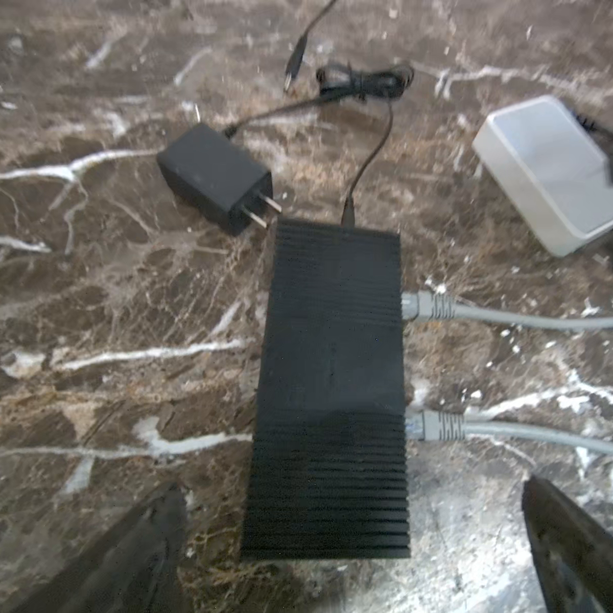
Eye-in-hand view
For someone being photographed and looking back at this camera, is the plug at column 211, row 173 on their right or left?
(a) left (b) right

b

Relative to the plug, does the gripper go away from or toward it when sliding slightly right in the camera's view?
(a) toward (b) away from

b

